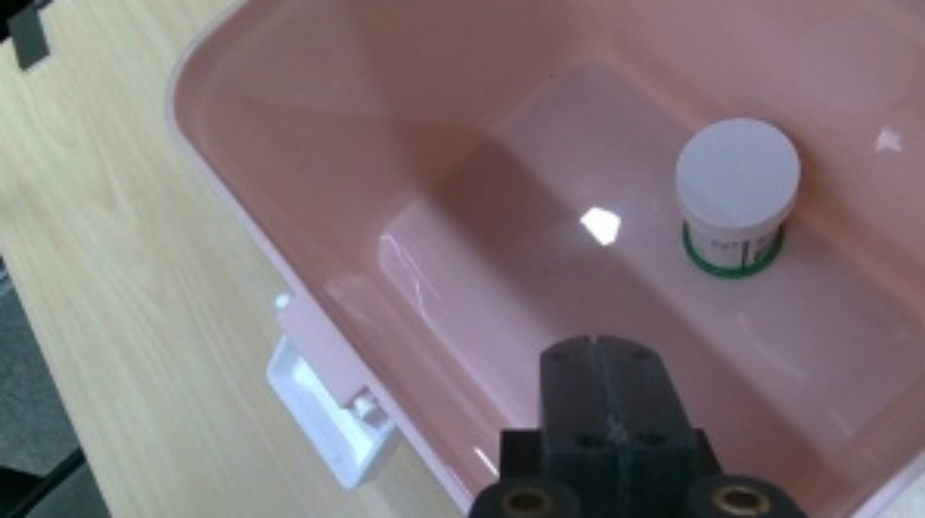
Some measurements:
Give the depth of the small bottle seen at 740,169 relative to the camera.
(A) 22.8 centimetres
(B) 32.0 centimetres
A
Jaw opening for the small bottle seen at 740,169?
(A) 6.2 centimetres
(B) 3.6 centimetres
B
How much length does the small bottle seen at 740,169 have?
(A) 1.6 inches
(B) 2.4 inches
B
